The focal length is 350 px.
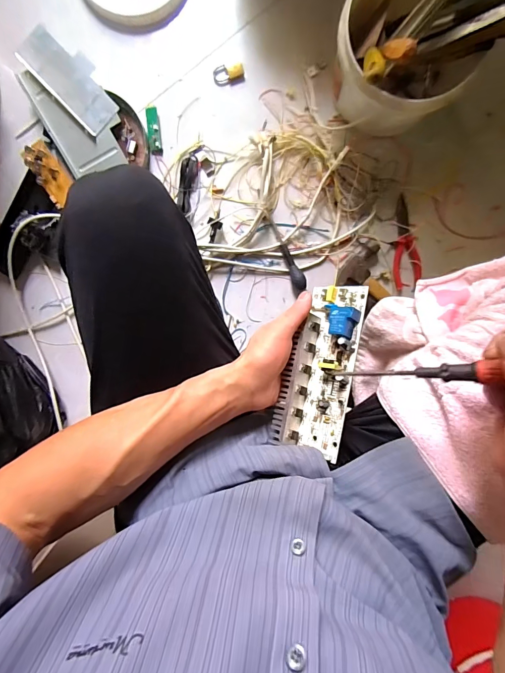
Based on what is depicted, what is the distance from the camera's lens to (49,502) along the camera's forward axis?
0.933ft

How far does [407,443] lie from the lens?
0.358 metres

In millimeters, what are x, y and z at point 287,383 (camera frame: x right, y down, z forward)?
(39, 53, 385)

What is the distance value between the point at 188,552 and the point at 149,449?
109mm

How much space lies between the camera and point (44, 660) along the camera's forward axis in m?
0.167

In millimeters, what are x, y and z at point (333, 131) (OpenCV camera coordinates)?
(157, -396, 673)

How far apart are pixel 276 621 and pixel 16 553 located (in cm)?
18.1

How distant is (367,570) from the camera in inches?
10.28

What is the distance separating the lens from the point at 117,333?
0.349 metres

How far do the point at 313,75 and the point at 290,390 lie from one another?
2.136 ft

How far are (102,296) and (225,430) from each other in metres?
0.195

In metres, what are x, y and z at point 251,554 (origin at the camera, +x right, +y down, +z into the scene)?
(0.000, 0.157, 0.250)

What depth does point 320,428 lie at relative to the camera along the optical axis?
1.235 ft

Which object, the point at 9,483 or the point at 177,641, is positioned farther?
the point at 9,483

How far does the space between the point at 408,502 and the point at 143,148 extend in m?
0.751

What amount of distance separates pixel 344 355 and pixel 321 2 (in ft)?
2.289

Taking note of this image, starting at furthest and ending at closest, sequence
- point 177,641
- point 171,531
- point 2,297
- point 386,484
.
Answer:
point 2,297
point 386,484
point 171,531
point 177,641

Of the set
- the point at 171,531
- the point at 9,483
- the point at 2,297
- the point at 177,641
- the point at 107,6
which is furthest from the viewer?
the point at 2,297

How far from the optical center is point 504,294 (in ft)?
1.182

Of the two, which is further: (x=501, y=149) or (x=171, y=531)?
(x=501, y=149)

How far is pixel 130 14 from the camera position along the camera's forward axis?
0.647 m

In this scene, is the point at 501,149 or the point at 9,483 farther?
the point at 501,149

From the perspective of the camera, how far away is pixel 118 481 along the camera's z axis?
0.314 m
